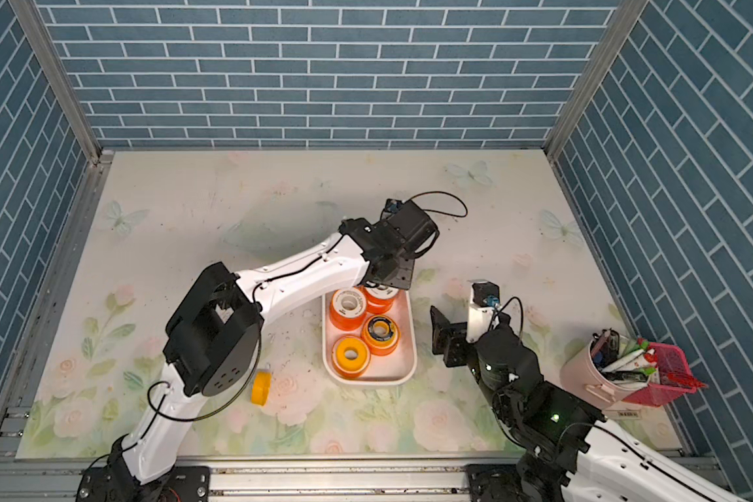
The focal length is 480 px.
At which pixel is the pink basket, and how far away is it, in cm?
(668, 391), 79.4 cm
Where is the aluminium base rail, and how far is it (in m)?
(482, 488), 0.750 m
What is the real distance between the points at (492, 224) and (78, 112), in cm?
101.1
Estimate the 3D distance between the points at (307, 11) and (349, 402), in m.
0.754
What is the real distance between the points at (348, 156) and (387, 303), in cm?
43.2
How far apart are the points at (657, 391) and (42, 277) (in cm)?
119.9
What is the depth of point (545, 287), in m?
0.999
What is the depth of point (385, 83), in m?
1.115
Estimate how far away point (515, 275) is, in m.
1.024
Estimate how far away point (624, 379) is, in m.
0.768
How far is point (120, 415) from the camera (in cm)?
83.2
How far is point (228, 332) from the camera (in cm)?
50.6
